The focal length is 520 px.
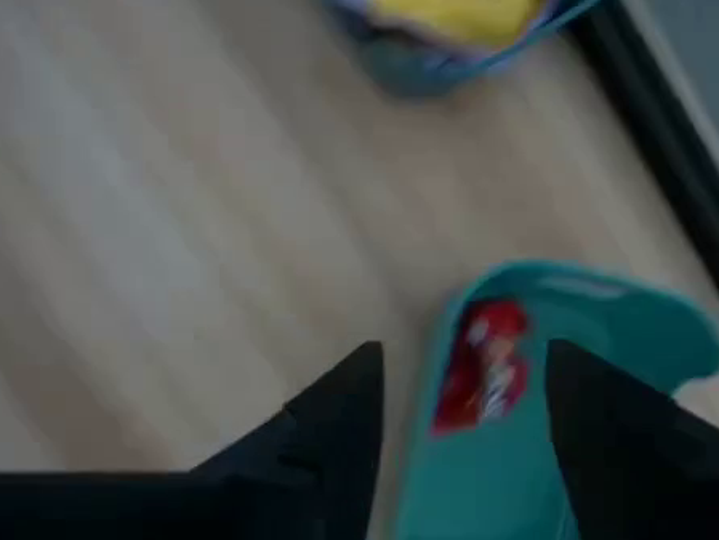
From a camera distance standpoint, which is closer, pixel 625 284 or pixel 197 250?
pixel 625 284

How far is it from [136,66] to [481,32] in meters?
0.134

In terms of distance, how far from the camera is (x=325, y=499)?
0.206 feet

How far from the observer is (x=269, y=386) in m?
0.215

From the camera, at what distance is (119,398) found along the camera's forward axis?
0.690 feet

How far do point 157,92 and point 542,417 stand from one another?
0.210 metres

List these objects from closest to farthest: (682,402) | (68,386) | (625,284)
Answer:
(625,284), (68,386), (682,402)

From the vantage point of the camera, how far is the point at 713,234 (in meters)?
0.226

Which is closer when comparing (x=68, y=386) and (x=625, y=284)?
(x=625, y=284)

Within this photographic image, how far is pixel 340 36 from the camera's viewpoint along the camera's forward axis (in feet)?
0.716

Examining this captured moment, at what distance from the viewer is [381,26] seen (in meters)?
0.174

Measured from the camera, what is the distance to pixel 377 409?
0.301ft

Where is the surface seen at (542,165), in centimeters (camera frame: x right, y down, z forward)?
(8.1, -4.6, 22.6)

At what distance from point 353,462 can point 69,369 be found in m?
0.173

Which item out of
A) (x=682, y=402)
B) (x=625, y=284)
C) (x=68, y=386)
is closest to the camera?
(x=625, y=284)

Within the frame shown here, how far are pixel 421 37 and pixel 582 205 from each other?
10.8 cm

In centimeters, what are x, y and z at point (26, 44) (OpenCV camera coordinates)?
(-12.7, -8.6, 20.8)

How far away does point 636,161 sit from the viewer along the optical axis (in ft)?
0.753

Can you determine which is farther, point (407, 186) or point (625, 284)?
point (407, 186)

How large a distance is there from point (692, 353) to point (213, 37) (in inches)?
9.06

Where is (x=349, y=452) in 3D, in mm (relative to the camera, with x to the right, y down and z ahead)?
(-1, 26, 74)

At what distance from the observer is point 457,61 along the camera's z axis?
172mm

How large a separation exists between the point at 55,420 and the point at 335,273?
0.398 feet
